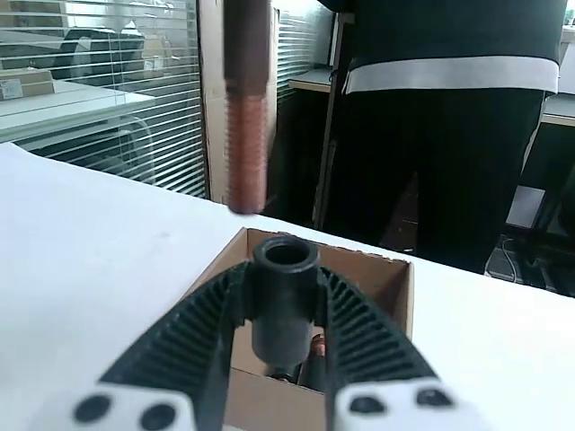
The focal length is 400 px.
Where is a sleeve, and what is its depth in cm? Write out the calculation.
Pixel: (285, 314)
Edge pixels: (254, 304), (316, 305)
Size in pixels = sqrt((316 - 254)**2 + (305 - 304)**2) = 62 px
Physical size ~ 1.9 cm
Depth = focal length * physical size / size in pixels = 400 * 1.9 / 62 = 12.3 cm
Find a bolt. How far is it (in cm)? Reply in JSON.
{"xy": [244, 108], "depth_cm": 9.4}
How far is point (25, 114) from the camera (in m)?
0.80
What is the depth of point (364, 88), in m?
0.84
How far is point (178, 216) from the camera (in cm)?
49.4
